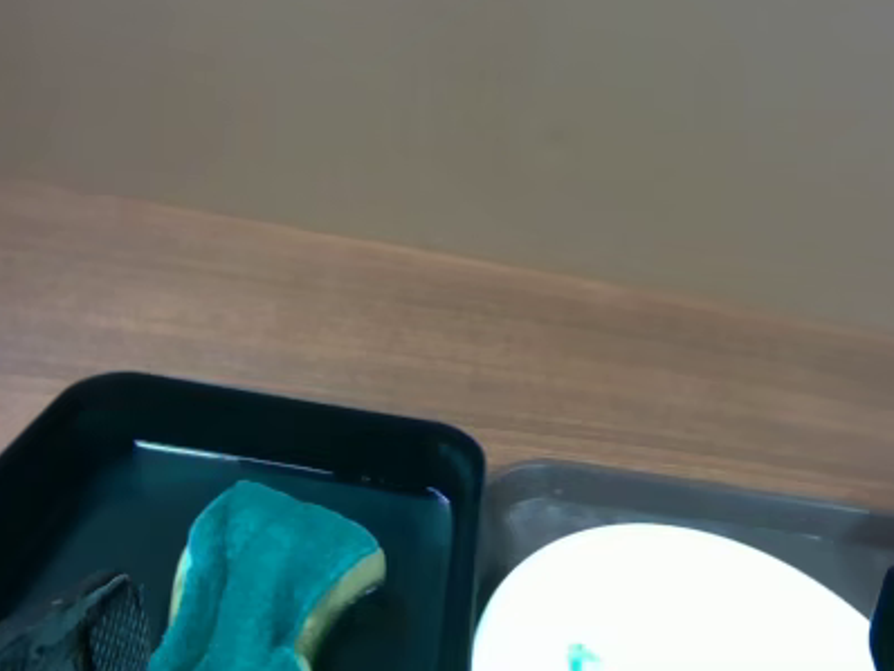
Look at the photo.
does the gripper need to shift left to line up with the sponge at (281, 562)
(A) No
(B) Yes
B
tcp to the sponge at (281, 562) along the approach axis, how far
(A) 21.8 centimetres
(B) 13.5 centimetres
B
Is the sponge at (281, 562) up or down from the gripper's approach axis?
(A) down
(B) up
A
